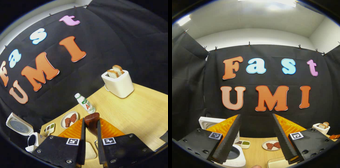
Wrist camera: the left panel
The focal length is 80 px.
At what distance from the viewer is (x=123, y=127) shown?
0.854ft

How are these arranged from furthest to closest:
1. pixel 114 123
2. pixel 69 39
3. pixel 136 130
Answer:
1. pixel 69 39
2. pixel 114 123
3. pixel 136 130

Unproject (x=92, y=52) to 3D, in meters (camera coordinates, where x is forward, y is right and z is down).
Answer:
(0.692, 0.086, -0.369)

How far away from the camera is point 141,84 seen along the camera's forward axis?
757 mm

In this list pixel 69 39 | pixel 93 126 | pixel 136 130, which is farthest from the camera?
pixel 69 39

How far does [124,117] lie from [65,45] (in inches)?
32.05

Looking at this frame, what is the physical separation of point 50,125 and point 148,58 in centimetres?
132.6

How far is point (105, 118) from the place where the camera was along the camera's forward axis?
383mm

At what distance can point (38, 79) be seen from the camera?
2.190ft

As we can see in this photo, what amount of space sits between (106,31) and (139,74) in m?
0.709

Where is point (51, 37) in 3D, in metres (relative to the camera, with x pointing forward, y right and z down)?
(0.571, -0.352, -0.544)

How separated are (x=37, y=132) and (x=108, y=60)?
1724mm

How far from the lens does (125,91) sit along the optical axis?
1.291ft

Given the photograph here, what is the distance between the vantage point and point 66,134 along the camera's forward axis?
0.260 feet

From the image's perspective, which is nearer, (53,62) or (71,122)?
(71,122)

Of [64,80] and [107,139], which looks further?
[64,80]

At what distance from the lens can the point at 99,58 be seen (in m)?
0.720

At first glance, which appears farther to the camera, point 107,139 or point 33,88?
point 33,88

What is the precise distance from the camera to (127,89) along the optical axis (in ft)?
1.275

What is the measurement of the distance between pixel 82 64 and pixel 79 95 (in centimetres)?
39.7

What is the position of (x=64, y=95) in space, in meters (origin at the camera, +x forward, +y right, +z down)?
(0.774, -0.209, 0.142)

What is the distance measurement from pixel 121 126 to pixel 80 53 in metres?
0.740

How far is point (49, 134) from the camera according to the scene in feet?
1.609
